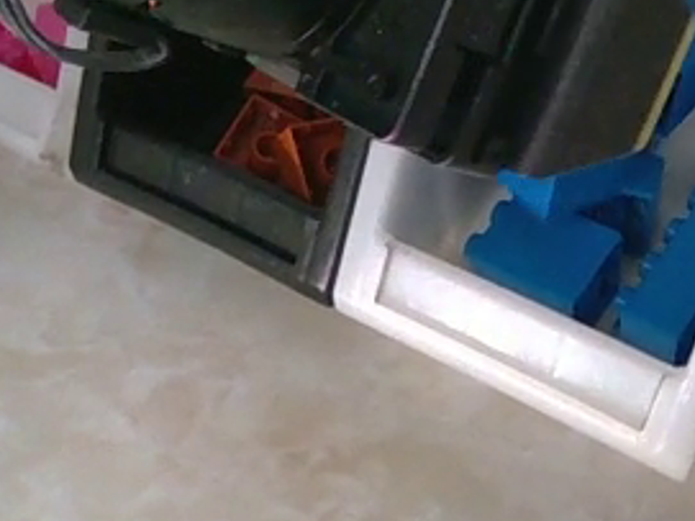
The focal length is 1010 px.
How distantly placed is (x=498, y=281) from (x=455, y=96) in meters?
0.116

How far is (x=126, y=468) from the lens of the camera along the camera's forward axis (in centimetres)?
33.6

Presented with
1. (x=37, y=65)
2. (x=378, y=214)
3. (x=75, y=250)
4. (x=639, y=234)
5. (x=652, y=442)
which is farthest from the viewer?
(x=37, y=65)

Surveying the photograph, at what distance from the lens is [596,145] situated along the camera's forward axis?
0.724 ft

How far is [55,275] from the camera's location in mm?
390

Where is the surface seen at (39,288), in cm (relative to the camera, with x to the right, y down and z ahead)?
(-11.3, 1.0, 38.8)

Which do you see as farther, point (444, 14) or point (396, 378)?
point (396, 378)

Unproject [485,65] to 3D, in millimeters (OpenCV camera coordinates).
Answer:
(28, -40, 203)

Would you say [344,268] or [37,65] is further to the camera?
[37,65]

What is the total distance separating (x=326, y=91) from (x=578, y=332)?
112mm

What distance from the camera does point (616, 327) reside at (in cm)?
30.5

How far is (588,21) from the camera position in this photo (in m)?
0.200

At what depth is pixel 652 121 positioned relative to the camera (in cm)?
23.4

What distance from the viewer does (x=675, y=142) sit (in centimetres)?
36.7

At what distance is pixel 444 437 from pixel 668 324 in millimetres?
79

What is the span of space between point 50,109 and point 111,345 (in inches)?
3.57

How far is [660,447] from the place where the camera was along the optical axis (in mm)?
269

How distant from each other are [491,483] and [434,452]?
0.068 feet

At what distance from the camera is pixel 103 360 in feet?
1.192

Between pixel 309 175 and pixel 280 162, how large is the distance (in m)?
0.011

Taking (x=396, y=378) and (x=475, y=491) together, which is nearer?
(x=475, y=491)

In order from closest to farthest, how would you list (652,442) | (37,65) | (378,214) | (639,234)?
(652,442) < (378,214) < (639,234) < (37,65)

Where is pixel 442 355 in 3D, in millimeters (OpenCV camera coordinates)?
(29, 28, 304)
